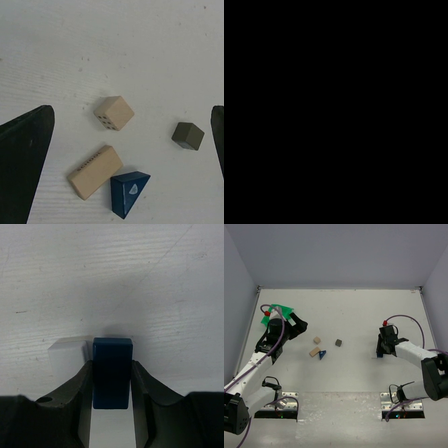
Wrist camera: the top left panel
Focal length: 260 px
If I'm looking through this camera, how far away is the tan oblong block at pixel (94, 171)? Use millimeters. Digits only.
293
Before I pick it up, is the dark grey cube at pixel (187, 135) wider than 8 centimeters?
No
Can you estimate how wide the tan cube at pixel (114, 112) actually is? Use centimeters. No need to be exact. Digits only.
4
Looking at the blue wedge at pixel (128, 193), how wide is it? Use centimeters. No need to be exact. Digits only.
4
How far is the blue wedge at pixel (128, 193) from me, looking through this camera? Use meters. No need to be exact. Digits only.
0.30
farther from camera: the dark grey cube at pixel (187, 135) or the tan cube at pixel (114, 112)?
dark grey cube
